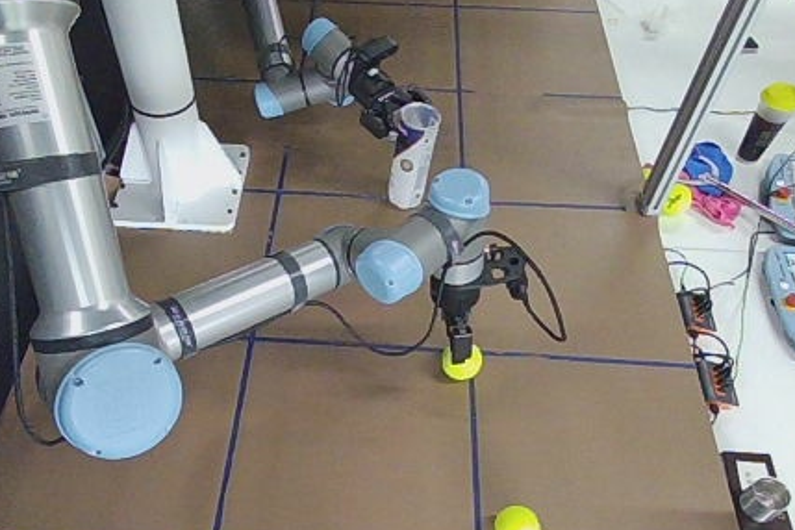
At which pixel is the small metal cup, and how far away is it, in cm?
(762, 499), 108.3 cm
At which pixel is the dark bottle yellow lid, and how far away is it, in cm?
(777, 100), 156.2 cm
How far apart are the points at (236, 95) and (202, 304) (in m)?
1.048
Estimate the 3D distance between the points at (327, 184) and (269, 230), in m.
0.192
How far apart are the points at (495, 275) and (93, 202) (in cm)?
54.9
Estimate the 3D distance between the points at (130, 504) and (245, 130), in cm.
94.6
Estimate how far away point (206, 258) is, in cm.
136.3
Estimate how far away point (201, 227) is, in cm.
140.8
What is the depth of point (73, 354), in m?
0.618
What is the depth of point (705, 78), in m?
1.192
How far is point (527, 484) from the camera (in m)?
1.091
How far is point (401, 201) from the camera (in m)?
1.421
